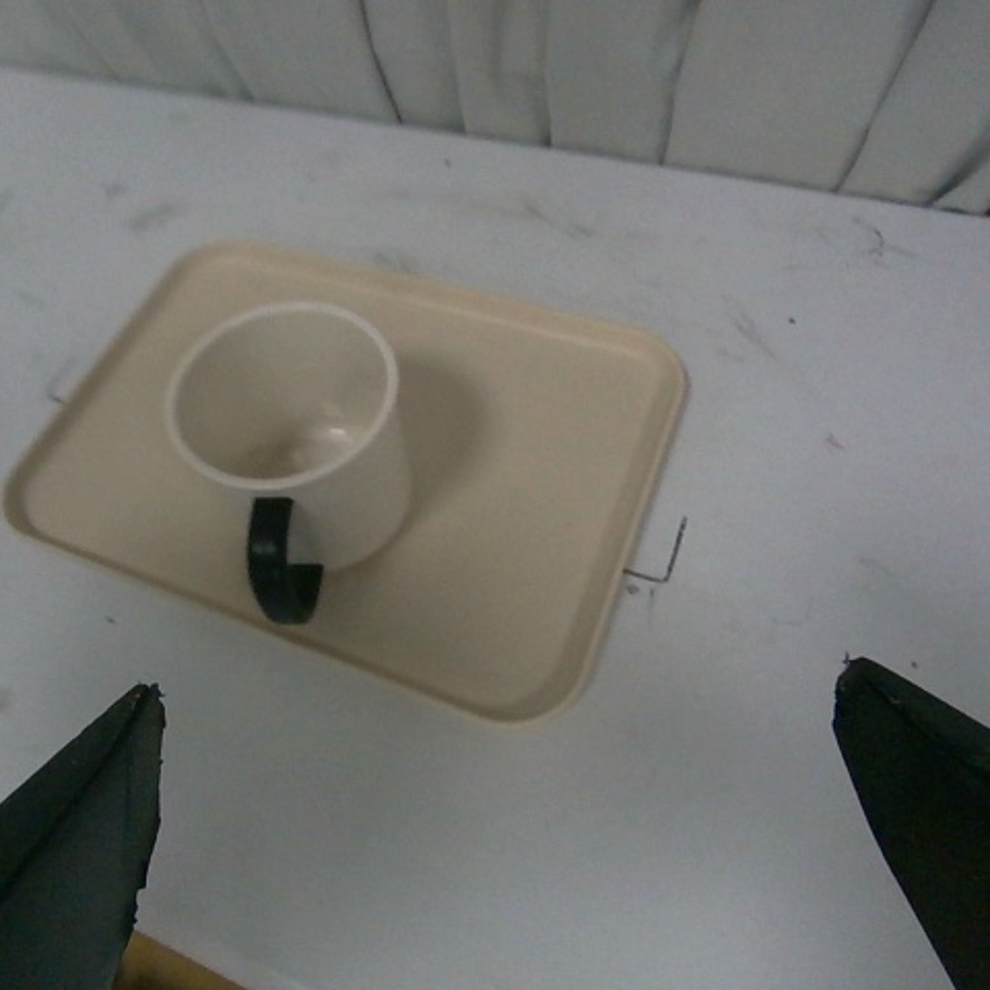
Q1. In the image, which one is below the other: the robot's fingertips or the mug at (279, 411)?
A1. the robot's fingertips

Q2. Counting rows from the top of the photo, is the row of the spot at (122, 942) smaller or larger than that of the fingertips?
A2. larger

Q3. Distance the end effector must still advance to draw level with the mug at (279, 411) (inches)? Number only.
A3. 11.9

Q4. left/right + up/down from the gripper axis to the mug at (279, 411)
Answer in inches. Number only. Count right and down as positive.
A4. -2.7, 3.8

